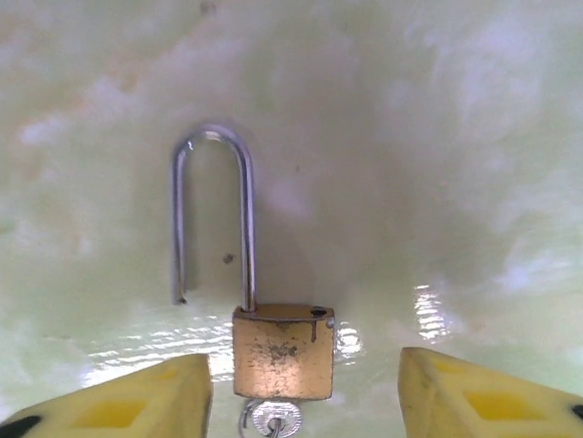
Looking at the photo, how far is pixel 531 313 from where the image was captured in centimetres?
12.0

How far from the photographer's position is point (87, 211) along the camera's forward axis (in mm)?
121

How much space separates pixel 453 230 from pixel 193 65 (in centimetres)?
9.0

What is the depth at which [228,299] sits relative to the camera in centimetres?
12.4

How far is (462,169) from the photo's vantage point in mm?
113

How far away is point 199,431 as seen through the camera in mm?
85

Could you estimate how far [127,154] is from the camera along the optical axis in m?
0.117

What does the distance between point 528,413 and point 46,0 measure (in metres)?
0.152

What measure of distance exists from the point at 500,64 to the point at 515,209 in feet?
0.137

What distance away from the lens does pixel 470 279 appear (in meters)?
0.119

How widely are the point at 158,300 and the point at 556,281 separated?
12.5cm

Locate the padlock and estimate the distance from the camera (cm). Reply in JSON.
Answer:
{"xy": [283, 352], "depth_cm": 11.4}

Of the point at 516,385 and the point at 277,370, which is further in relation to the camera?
the point at 277,370

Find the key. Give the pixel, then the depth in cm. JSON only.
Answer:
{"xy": [278, 416], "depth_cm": 12.7}

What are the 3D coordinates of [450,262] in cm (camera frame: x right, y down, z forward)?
(4.9, 1.3, 11.9)

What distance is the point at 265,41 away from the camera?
0.109m

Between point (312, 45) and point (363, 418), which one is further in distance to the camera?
point (363, 418)

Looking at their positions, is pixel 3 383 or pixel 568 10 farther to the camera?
pixel 3 383

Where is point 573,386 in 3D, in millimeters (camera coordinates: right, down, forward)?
(92, 54, 124)
